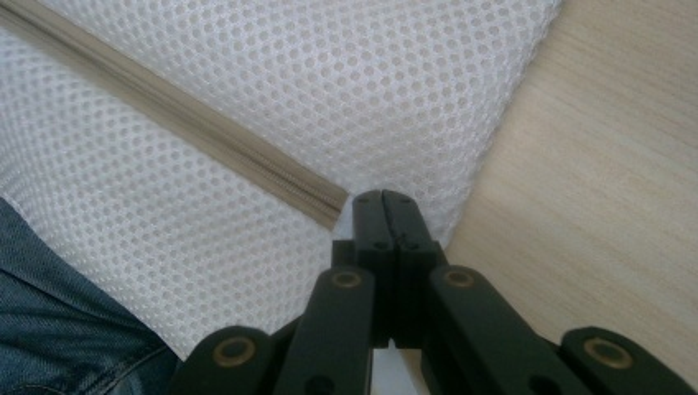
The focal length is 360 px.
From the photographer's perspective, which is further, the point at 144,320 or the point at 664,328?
the point at 144,320

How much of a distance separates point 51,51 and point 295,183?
100mm

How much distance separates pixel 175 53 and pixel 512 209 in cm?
10.9

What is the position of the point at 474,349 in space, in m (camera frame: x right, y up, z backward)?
(0.018, -0.021, -0.049)

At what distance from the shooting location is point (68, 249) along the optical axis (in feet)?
0.39

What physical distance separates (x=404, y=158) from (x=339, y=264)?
33mm

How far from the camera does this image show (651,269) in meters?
0.09

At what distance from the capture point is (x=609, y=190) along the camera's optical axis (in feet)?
0.32

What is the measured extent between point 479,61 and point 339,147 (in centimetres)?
4.9

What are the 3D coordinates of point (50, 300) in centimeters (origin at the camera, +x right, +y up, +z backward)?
(-18.3, -6.4, -21.8)

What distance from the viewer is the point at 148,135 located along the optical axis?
0.11 metres

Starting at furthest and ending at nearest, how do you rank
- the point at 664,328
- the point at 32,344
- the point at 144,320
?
1. the point at 32,344
2. the point at 144,320
3. the point at 664,328

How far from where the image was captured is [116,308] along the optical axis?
23.3cm

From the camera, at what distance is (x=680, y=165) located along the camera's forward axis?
94 mm

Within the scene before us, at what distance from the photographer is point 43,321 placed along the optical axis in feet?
0.70

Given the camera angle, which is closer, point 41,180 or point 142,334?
point 41,180

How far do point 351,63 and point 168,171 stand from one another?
2.40 inches

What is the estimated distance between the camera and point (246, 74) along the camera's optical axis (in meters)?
0.10

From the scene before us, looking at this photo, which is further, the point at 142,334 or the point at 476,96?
the point at 142,334

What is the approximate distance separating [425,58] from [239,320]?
3.49 inches

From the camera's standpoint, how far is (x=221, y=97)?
0.344 ft

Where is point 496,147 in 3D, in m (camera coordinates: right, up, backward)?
(0.044, 0.015, -0.106)

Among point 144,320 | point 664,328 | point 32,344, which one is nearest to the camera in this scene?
point 664,328
